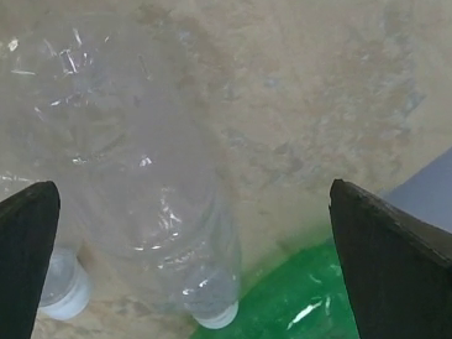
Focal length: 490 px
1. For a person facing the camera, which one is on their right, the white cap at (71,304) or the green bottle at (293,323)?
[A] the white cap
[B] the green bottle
A
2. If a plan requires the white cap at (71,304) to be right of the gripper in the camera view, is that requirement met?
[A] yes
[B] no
B
